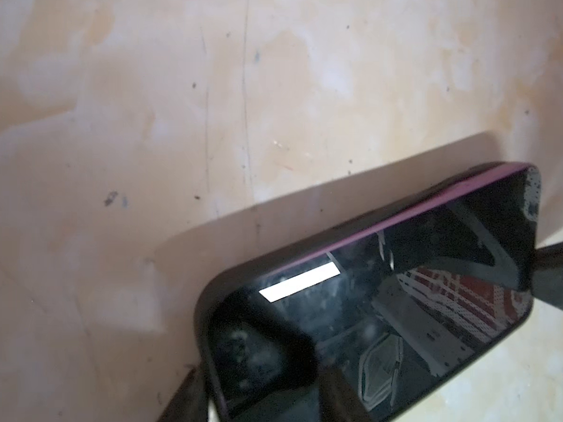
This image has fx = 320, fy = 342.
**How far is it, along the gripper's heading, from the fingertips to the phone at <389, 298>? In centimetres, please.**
About 2.1 cm

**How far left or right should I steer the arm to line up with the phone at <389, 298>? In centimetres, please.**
Right 4.3 cm

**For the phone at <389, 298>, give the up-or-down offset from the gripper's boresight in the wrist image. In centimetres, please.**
Up 1.3 cm

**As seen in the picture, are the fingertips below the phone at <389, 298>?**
Yes

